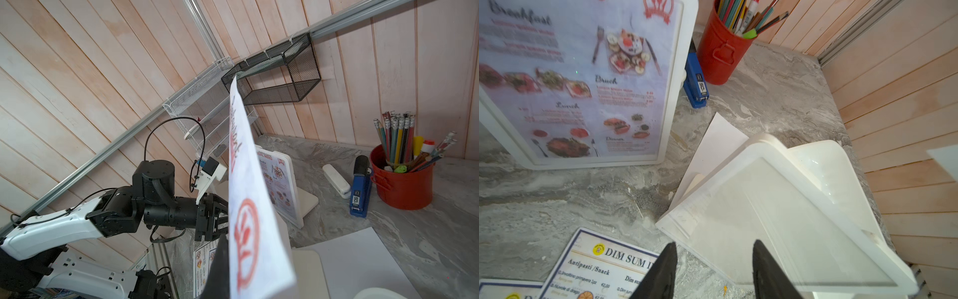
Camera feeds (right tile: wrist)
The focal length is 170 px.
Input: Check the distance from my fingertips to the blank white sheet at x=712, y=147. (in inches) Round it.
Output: roughly 9 in
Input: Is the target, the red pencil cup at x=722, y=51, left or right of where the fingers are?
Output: right
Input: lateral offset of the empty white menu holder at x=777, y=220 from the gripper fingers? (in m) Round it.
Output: right 0.05 m
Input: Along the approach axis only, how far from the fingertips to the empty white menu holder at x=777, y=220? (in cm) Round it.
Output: roughly 4 cm
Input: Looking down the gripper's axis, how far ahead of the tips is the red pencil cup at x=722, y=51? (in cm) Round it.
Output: roughly 29 cm
